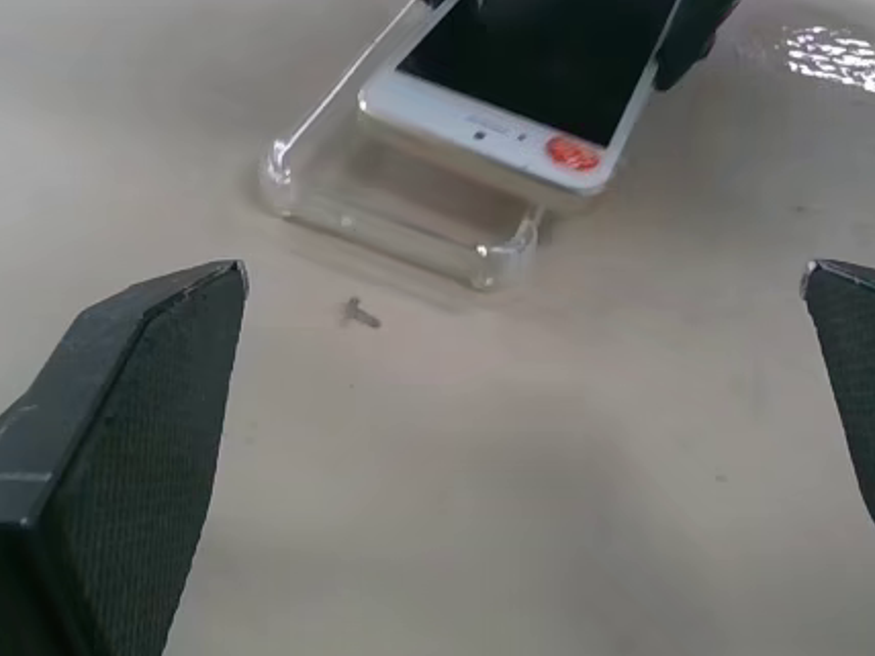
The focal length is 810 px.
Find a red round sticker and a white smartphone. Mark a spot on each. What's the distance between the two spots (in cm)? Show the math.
Red round sticker: at (569, 152), depth ≈ 16.4 cm
White smartphone: at (528, 70), depth ≈ 18.3 cm
Gap across the image ≈ 2.2 cm
Depth gap = 18.3 − 16.4 = 1.9 cm
Distance = √(gap across the image² + depth gap²) = √(2.2² + 1.9²) = 2.9 cm
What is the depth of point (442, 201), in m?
0.18
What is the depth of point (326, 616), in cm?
10.9
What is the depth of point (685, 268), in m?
0.17
